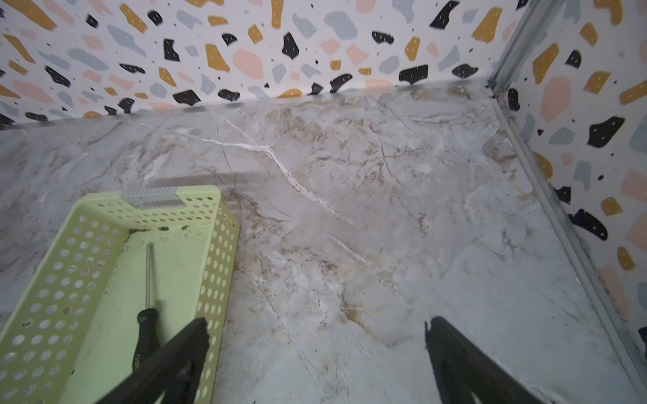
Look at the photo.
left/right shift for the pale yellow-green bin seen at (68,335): left: 31.0cm
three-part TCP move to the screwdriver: left: 19.8cm, down: 17.7cm, forward: 10.5cm
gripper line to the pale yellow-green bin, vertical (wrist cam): down: 18.3cm
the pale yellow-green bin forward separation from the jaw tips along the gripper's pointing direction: 12.3cm
